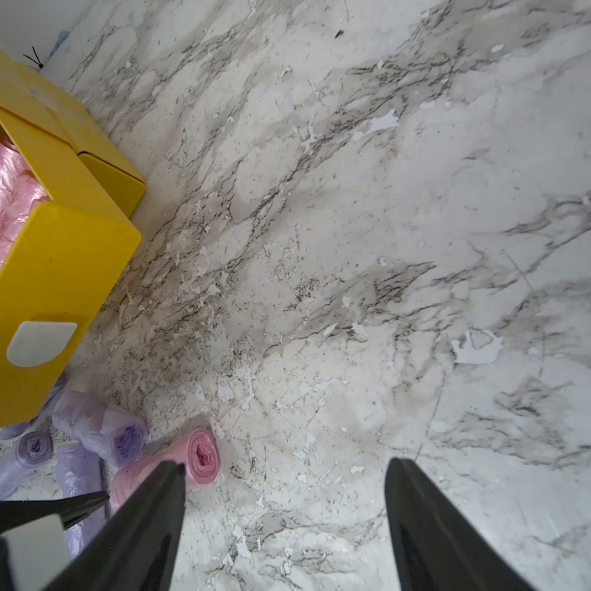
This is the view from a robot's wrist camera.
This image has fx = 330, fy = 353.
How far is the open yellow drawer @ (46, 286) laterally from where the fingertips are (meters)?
Should be 0.143 m to the left.
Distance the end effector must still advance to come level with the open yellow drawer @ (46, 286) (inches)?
I'd say 4.7 in.
